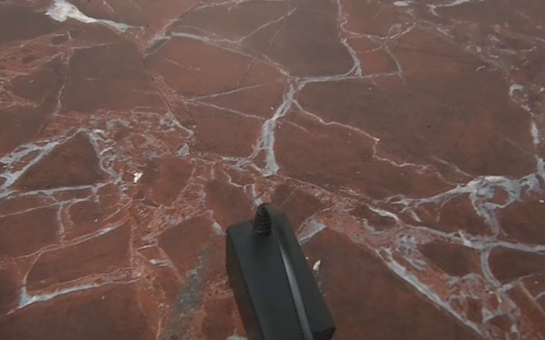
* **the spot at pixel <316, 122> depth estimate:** 25.4 cm
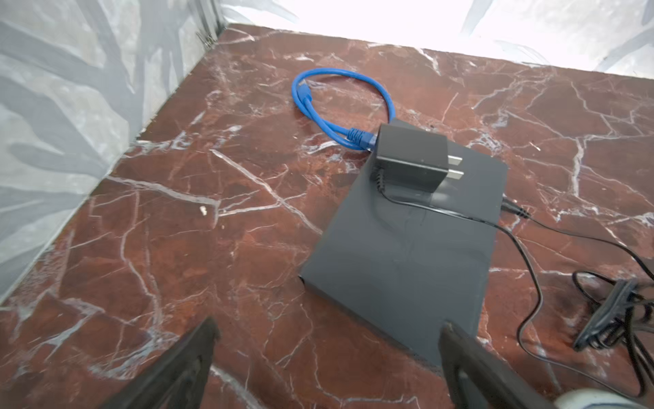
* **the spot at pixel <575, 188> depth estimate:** 21.0 cm
